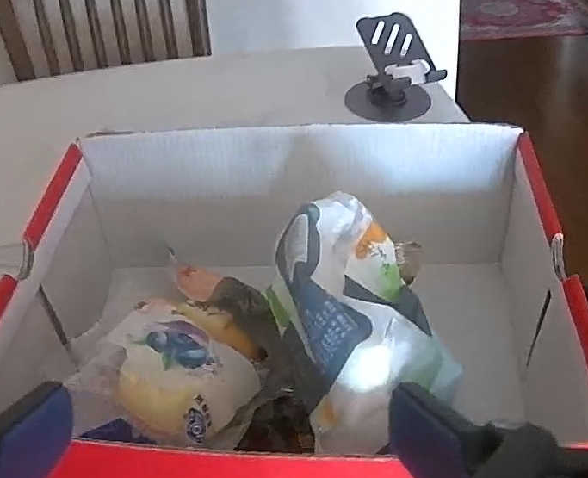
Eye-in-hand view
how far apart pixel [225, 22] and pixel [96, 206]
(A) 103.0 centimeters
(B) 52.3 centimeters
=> (A)
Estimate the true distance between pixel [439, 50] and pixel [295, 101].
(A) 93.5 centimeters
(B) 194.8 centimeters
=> (A)
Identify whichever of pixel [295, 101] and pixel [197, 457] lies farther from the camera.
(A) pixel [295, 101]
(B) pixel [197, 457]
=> (A)
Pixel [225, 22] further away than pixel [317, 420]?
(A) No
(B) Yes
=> (B)
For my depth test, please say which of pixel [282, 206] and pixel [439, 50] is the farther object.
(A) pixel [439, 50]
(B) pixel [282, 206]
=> (A)
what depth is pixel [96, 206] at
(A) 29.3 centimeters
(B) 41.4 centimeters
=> (B)
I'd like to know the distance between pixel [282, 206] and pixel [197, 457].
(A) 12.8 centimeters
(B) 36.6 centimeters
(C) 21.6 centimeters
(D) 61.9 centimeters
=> (C)
